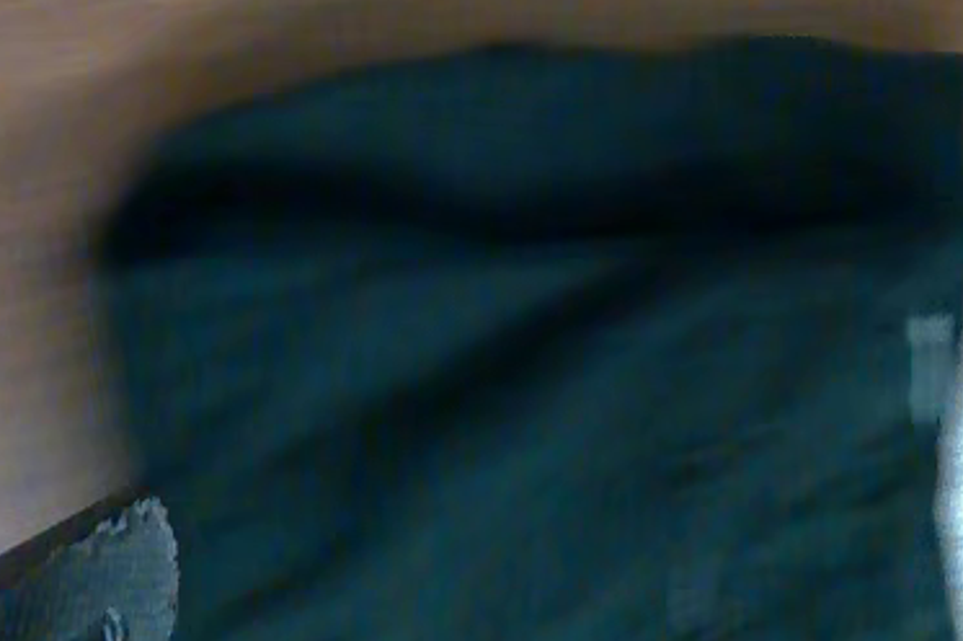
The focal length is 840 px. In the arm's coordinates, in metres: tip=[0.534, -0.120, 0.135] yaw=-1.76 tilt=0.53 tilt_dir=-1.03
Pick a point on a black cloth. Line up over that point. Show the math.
Black cloth: pixel (522, 283)
Where the gripper would land: (375, 300)
Offset right in the picture ≈ 0.041 m
Offset up in the picture ≈ 0.003 m
Picture right, in the arm's axes = (cos(yaw), sin(yaw)) = (cos(-1.76), sin(-1.76)) = (-0.188, -0.982)
Picture up, in the arm's axes = (-sin(yaw), cos(yaw)) = (0.982, -0.188)
Move = offset right · picture right + offset up · picture up = 0.041 · (-0.188, -0.982) + 0.003 · (0.982, -0.188) = (-0.005, -0.041) m
Goal = tip + move = (0.534, -0.120) + (-0.005, -0.041) = (0.529, -0.161) m
Distance to move = √((-0.005)² + (-0.041)²) = 0.041 m
Lined up already (within 0.02 m)? 0.041 ≥ 0.02, so no
